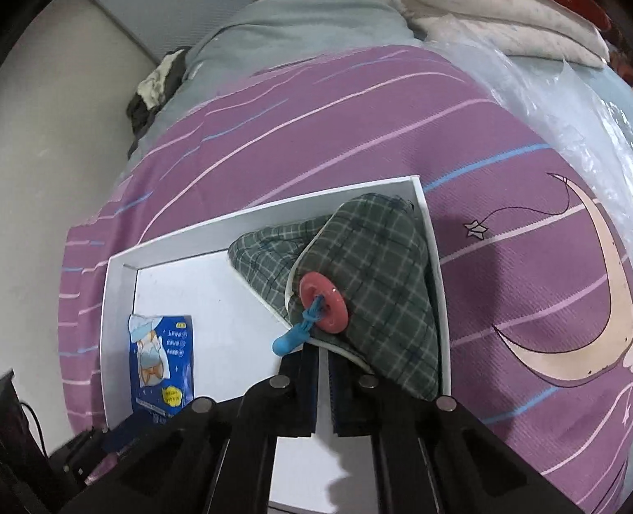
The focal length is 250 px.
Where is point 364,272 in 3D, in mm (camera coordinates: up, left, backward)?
(-5, -16, -85)

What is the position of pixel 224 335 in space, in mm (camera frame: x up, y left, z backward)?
(-51, 60, -152)

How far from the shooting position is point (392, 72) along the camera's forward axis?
143mm

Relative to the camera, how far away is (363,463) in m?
0.098

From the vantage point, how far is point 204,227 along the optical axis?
0.447 feet

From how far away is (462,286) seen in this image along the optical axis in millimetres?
104

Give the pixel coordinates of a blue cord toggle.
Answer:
(293, 340)

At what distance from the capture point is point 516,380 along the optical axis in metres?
0.077

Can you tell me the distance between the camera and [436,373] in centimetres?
7.6

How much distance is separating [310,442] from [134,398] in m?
0.182

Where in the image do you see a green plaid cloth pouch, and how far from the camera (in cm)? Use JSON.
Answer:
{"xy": [369, 278], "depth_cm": 8.4}

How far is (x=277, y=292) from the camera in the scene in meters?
0.108

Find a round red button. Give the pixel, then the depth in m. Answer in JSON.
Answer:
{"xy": [328, 307], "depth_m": 0.086}

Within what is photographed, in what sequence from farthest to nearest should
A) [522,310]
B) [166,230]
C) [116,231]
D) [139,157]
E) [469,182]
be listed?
1. [139,157]
2. [116,231]
3. [166,230]
4. [469,182]
5. [522,310]

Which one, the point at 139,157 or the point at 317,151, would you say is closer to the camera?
the point at 317,151

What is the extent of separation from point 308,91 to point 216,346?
19.8cm

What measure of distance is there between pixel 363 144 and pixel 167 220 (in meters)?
0.159

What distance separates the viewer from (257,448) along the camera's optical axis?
4.8cm

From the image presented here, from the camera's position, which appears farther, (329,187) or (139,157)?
(139,157)

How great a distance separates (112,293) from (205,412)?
20.8 centimetres
